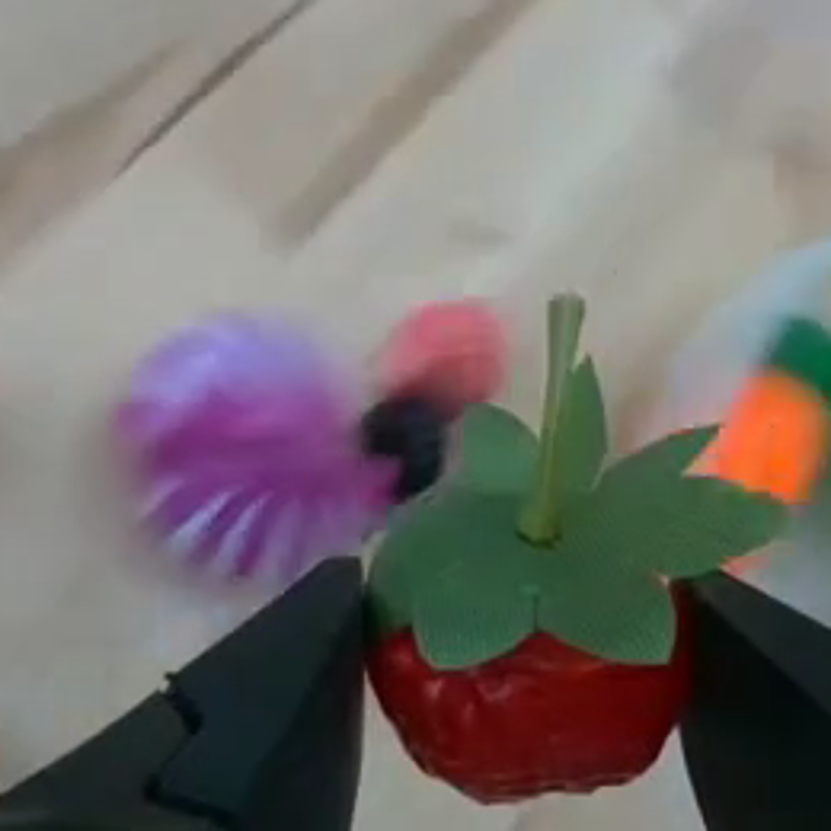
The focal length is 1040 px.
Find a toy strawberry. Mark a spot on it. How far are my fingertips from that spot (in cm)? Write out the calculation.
Where the fingertips would meet: at (517, 605), depth ≈ 11.0 cm
Toy strawberry: at (528, 679), depth ≈ 9.2 cm
Ahead = object depth - fingertip depth = 9.2 - 11.0 = -1.8 cm
Right of the fingertips ≈ -0.1 cm
Down from the fingertips ≈ 0.3 cm
Distance = sqrt(ahead^2 + right^2 + down^2) = sqrt((-1.8)^2 + (-0.1)^2 + 0.3^2) = 1.8 cm
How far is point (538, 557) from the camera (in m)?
0.099
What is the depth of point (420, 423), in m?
0.245
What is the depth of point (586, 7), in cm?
32.1
